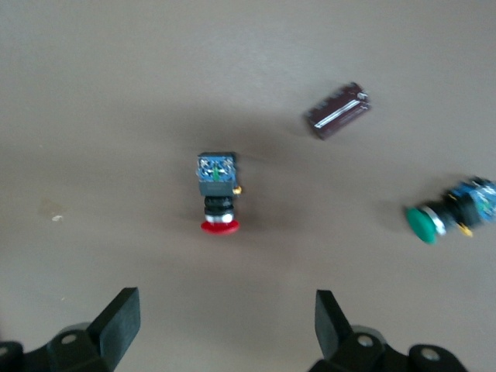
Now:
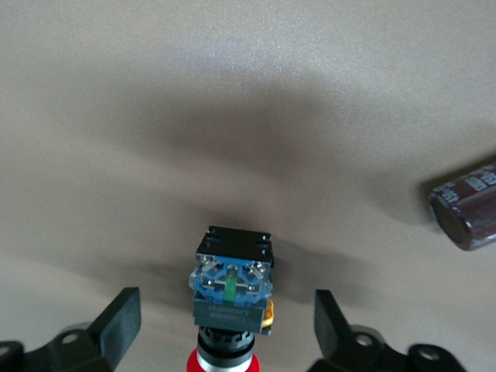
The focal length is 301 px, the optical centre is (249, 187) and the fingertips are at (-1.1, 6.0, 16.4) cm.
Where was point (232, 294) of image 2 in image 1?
[217, 176]
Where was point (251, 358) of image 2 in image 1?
[232, 216]
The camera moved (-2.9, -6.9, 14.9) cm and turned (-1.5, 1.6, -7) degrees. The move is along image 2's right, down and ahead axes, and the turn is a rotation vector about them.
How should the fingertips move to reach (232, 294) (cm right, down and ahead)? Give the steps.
Same point in image 1: (217, 176)
Lens distortion: small
With the camera's turn undone = (217, 176) rotated by (1.5, -1.6, 7) degrees = (211, 164)
Shift in y = 164 - 294 = -130 px
Pixels from centre = 164 - 187 = -23 px
Depth = (focal length * move down - pixels from centre * move ahead) / shift = (301 * (-6.9) - (-23) * 14.9) / (-130) = (-2076.9 - (-342.7)) / (-130) = -1734.2 / (-130) = 13.3 cm
Right of the camera = (x - centre x) * depth / focal length = (232 - 249) * 13.3 / 301 = -0.8 cm
Down from the camera = (y - centre y) * depth / focal length = (294 - 187) * 13.3 / 301 = 4.7 cm
From the fingertips = (right, down, depth) - fingertips = (-0.8, 4.7, 13.3) - (-1.1, 6.0, 16.4) = (0.3, -1.3, -3.1) cm
Would the fingertips close on that exact spot? maybe
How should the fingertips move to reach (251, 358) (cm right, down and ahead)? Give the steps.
Same point in image 1: (232, 216)
Lens distortion: small
With the camera's turn undone = (232, 216) rotated by (1.5, -1.6, 7) degrees = (221, 205)
Shift in y = 205 - 358 = -153 px
Pixels from centre = 205 - 187 = 18 px
Depth = (focal length * move down - pixels from centre * move ahead) / shift = (301 * (-6.9) - 18 * 14.9) / (-153) = (-2076.9 - 268.2) / (-153) = -2345.1 / (-153) = 15.3 cm
Right of the camera ~ 0.1 cm
Down from the camera ~ 8.8 cm
From the fingertips = (right, down, depth) - fingertips = (0.1, 8.8, 15.3) - (-1.1, 6.0, 16.4) = (1.2, 2.8, -1.1) cm
Would the fingertips close on that exact spot? no
